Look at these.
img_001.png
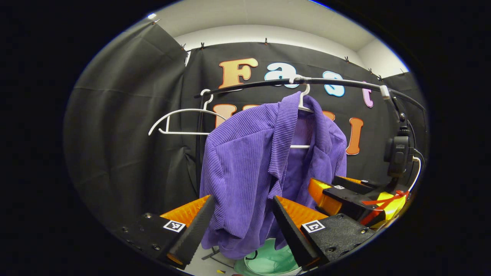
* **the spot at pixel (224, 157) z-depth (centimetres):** 18.6
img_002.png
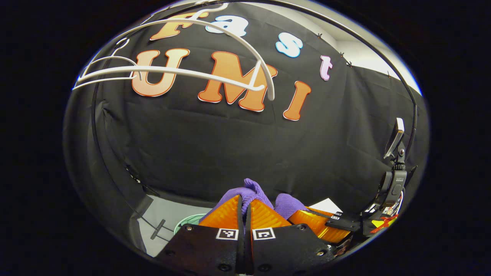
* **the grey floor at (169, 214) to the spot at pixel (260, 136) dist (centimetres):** 106.6
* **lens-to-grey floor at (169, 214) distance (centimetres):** 71.1
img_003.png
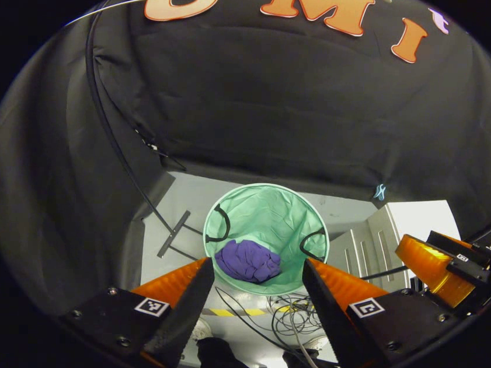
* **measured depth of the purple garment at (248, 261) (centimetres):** 73.3
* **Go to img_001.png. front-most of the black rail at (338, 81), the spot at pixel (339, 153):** black rail at (338, 81)
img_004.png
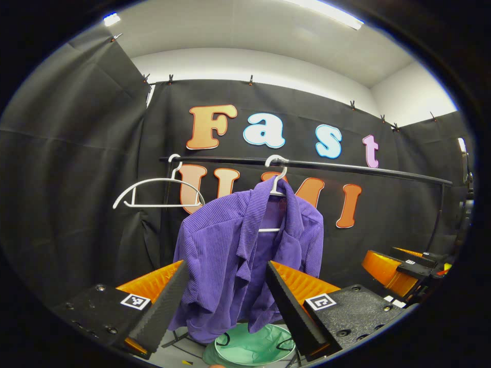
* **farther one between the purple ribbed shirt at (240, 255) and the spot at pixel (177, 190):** spot at pixel (177, 190)
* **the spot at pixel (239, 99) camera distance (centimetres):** 86.2
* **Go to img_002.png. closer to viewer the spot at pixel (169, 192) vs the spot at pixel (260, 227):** spot at pixel (260, 227)
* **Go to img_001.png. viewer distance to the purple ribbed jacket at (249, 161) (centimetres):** 20.5
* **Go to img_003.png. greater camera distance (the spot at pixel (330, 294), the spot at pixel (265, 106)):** spot at pixel (265, 106)
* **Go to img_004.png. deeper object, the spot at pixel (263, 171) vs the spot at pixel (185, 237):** spot at pixel (263, 171)
